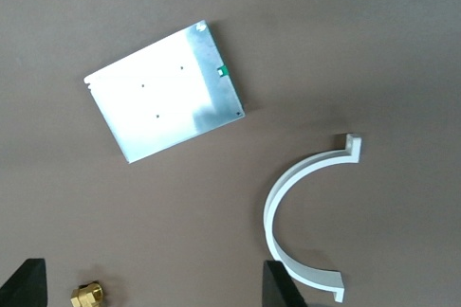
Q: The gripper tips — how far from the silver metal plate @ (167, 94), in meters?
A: 0.219 m
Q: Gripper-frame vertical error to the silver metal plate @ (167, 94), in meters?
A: 0.091 m up
